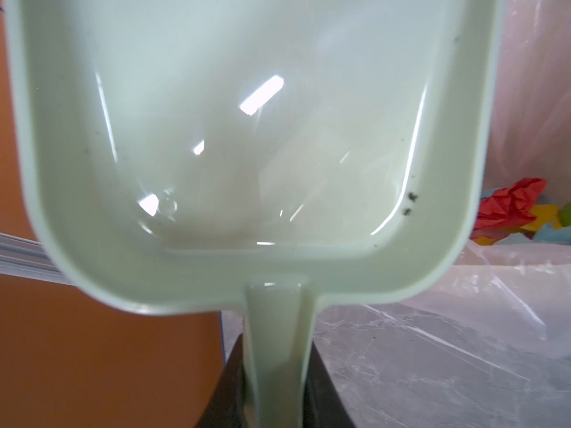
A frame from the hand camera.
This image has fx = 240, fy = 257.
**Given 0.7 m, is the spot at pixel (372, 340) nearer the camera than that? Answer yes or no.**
yes

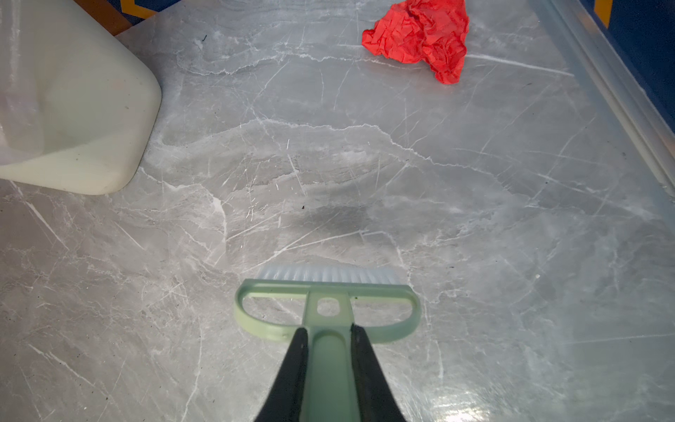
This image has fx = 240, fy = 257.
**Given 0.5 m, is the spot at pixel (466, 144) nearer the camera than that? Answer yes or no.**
yes

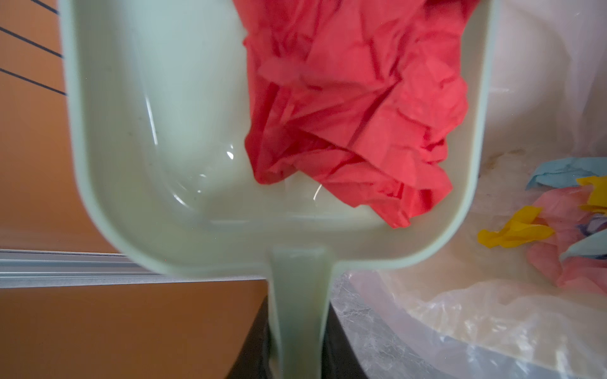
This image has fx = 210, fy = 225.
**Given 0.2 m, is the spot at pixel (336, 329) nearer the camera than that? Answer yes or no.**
yes

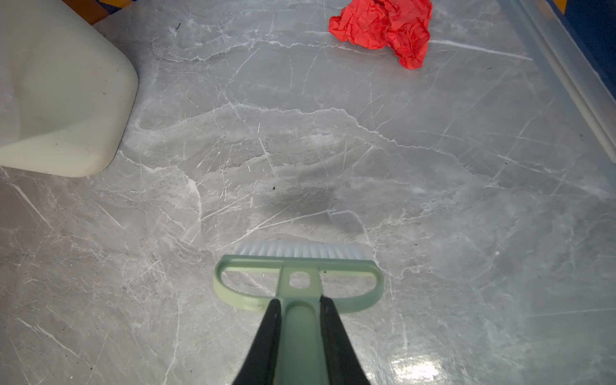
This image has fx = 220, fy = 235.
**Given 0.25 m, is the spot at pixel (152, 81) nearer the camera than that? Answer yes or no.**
no

